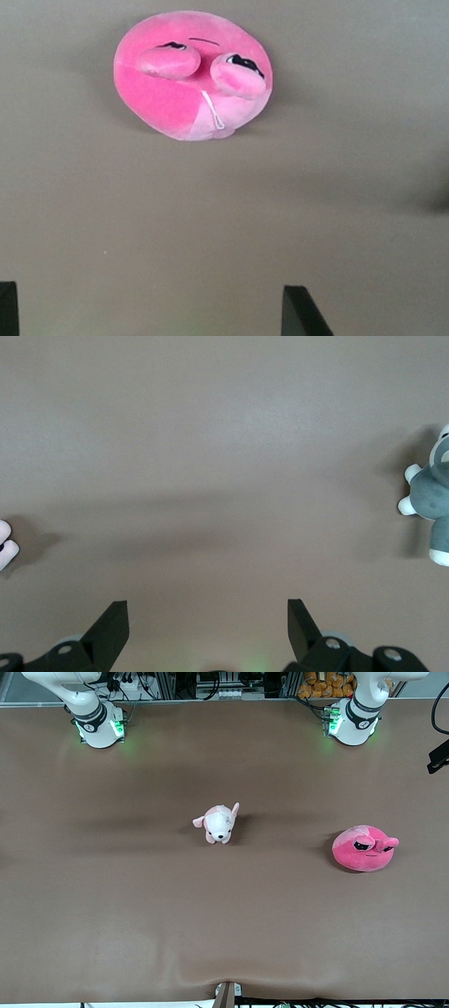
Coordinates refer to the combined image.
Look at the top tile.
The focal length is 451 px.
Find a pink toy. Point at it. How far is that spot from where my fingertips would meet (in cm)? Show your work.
Where the fingertips would meet: pixel (150, 313), depth ≈ 16.4 cm
Pink toy: pixel (191, 77), depth ≈ 45.7 cm
Ahead = object depth - fingertip depth = 45.7 - 16.4 = 29.3 cm
Right of the fingertips ≈ 2.4 cm
Down from the fingertips ≈ -13.0 cm
Straight-line distance = √(ahead² + right² + down²) = √(29.3² + 2.4² + (-13.0)²) = 32.1 cm
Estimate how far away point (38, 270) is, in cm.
68.3
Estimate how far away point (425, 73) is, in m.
0.583
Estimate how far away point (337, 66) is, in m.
0.586
